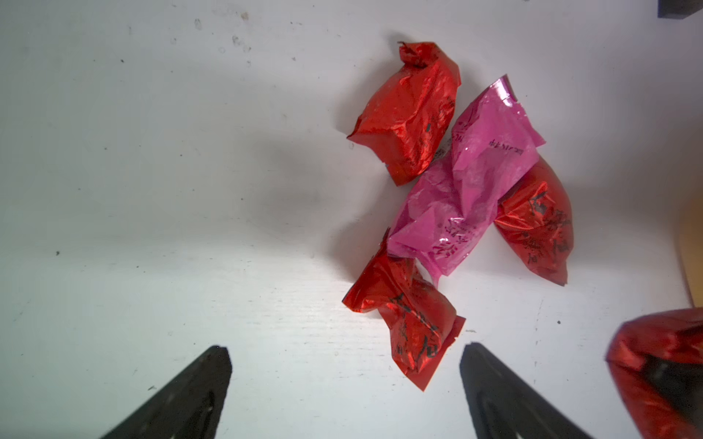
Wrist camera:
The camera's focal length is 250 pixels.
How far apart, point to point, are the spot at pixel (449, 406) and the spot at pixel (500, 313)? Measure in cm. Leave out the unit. 8.5
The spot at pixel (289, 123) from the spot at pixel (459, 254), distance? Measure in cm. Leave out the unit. 13.5
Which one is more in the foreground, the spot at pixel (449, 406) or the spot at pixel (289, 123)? spot at pixel (289, 123)
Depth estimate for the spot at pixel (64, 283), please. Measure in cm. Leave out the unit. 14.4
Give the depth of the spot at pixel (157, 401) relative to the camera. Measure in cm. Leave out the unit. 6.6
